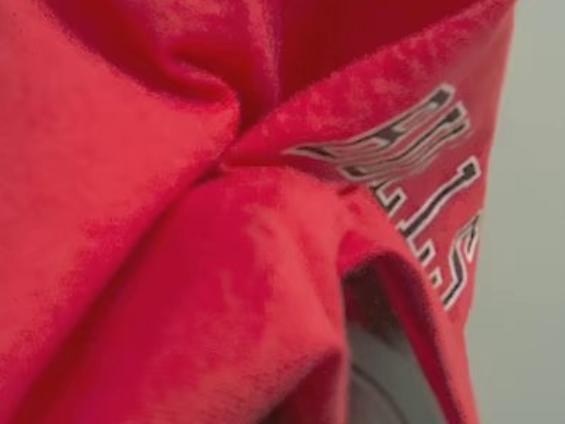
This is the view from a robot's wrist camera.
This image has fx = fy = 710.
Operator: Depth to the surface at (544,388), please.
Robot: Its depth is about 60.2 cm.
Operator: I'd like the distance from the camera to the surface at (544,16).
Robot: It's roughly 53.9 cm from the lens.
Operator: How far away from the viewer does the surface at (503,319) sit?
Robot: Maybe 60.5 cm.
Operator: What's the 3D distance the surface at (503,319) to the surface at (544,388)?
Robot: My estimate is 6.7 cm.
